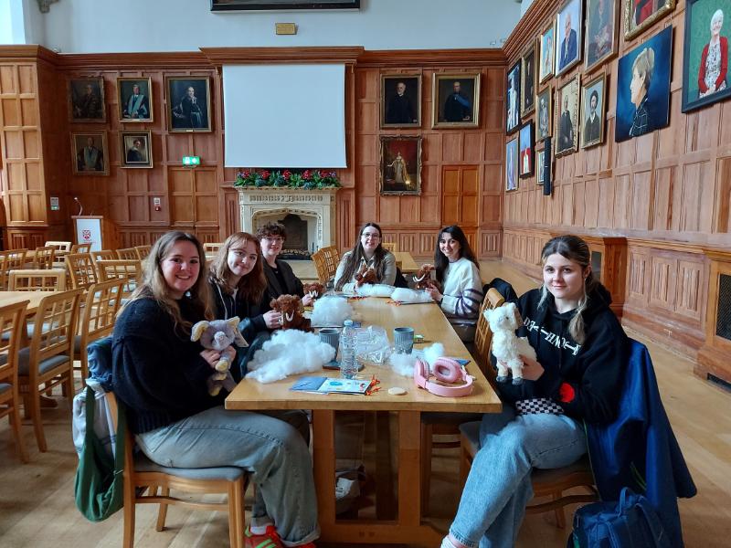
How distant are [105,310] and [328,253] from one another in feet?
10.5

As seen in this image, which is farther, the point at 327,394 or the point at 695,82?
the point at 695,82

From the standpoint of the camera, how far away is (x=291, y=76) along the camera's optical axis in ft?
33.8

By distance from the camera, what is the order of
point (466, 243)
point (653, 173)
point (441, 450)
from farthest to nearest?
point (653, 173), point (466, 243), point (441, 450)

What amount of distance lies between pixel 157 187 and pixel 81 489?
10.4 meters

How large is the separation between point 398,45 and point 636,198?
6815 mm

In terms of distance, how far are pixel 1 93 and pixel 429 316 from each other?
453 inches

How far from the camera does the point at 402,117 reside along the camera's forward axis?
10406 mm

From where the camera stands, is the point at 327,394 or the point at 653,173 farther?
the point at 653,173

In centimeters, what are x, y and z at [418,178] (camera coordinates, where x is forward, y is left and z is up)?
(1056, -117, 209)

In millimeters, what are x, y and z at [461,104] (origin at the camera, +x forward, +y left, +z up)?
(10367, -2068, 3636)

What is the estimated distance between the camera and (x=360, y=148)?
418 inches

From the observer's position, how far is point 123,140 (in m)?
10.7

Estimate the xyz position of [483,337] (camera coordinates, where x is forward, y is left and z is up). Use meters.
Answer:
(2.36, -0.58, -0.31)

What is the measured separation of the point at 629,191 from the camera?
18.0ft

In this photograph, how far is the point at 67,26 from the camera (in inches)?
411

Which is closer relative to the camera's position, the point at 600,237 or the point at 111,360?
the point at 111,360

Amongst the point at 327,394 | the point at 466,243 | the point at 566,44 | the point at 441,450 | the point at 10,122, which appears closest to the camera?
the point at 327,394

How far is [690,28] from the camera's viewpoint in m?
4.26

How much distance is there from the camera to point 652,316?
16.2 feet

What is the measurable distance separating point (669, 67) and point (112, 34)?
10671mm

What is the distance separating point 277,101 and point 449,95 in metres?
3.69

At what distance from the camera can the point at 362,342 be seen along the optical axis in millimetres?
2021
